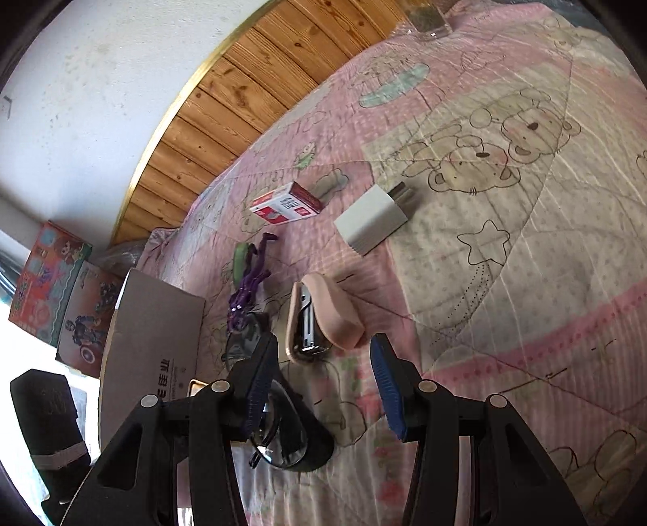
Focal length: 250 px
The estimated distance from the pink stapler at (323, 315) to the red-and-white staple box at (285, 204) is 12.3 cm.
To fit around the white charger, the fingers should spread 3.4 cm.
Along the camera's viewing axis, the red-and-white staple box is 22.1 cm out.
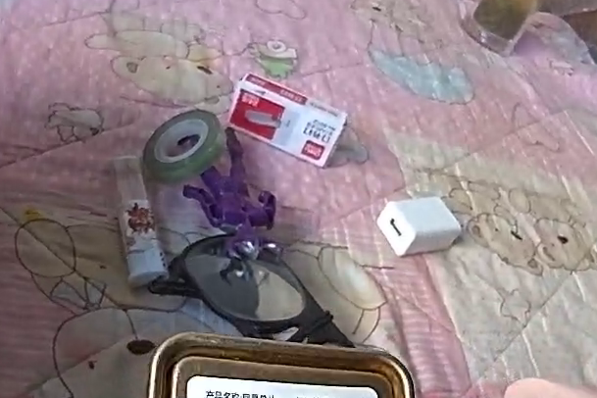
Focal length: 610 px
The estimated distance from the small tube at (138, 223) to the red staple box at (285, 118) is 12.4 cm.
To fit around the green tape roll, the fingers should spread 5.1 cm.
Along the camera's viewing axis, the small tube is 29.8 cm out.
